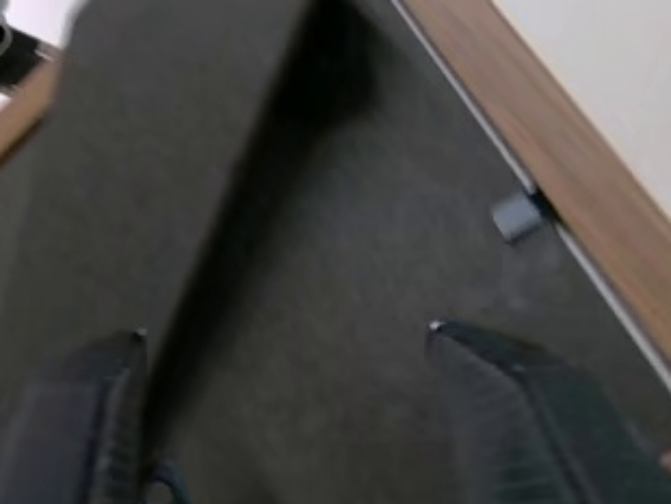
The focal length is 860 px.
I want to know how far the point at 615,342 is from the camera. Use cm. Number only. 10.6
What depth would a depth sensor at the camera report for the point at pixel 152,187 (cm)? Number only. 12.9
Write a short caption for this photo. A gripper's two dark fingers reach over a dark grey surface with a small grey block near a wood-coloured edge.
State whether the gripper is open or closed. It is open.
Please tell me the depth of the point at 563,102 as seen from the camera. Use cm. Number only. 11.5
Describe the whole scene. Two dark, ridged gripper fingers come in from the bottom of a blurry view, with a dark grey surface beyond them. A large dark panel-like shape fills the left side and casts a deep shadow beside it. On the right, a small grey block-like piece sits next to a wood-coloured strip that runs diagonally, with a pale area beyond the strip.
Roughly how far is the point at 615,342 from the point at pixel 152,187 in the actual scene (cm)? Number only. 6.8
